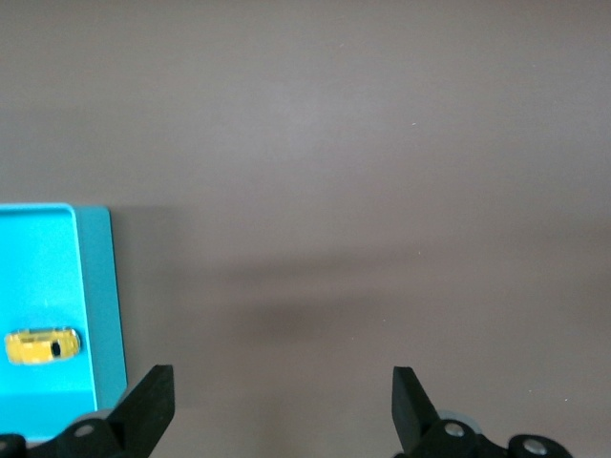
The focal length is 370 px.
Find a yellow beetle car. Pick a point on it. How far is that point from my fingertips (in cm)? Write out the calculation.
Where the fingertips would meet: pixel (285, 372), depth: about 16.4 cm
Yellow beetle car: pixel (31, 345), depth: about 54.5 cm
Forward = object depth - fingertip depth = 54.5 - 16.4 = 38.1 cm
Right of the fingertips: about -40.2 cm
Down from the fingertips: about 10.5 cm
Total distance = sqrt(forward^2 + right^2 + down^2) = sqrt(38.1^2 + (-40.2)^2 + 10.5^2) = 56.4 cm
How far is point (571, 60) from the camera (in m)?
0.537
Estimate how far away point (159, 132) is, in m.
0.542
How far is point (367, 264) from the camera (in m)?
0.576
